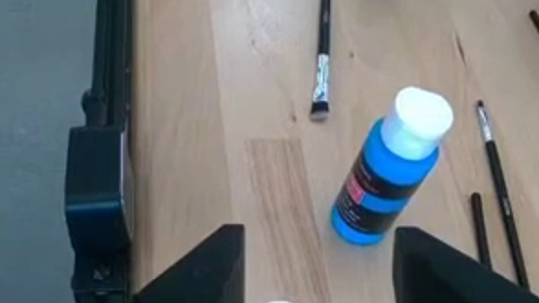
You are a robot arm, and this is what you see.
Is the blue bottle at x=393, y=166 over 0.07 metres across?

no

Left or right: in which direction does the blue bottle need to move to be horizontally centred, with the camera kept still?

left

